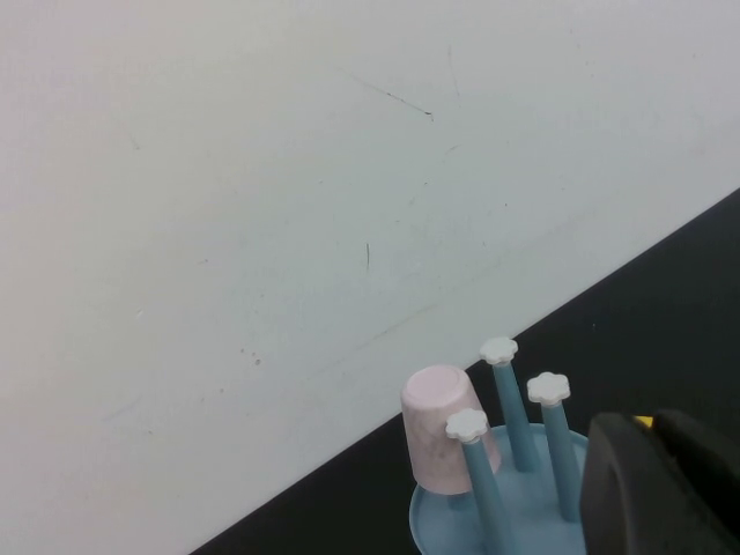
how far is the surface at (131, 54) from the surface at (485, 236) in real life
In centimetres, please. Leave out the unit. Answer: 40.9
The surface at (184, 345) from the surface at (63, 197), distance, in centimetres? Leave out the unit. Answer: 16.3
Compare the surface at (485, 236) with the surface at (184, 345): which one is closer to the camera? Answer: surface at (184, 345)
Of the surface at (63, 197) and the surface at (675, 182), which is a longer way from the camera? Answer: surface at (675, 182)
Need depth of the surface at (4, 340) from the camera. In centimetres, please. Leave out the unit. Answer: 54.3
